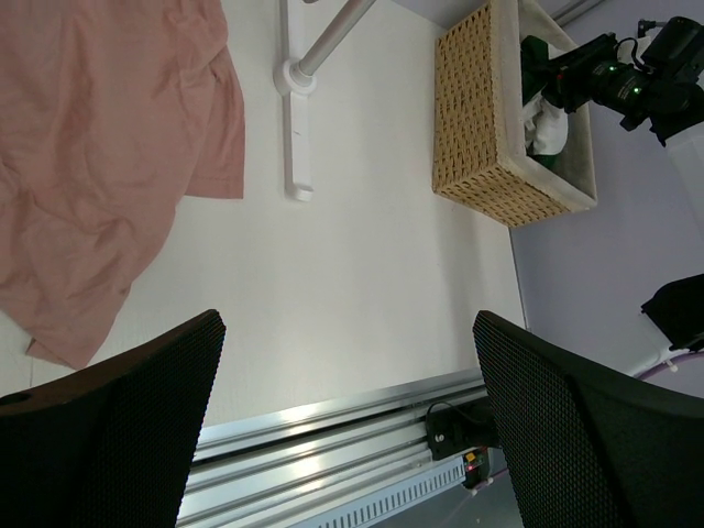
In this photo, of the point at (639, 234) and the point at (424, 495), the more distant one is the point at (639, 234).
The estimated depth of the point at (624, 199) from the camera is 0.808 m.
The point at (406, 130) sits 0.766 m from the camera.
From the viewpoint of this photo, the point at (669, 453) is 0.058 m away.
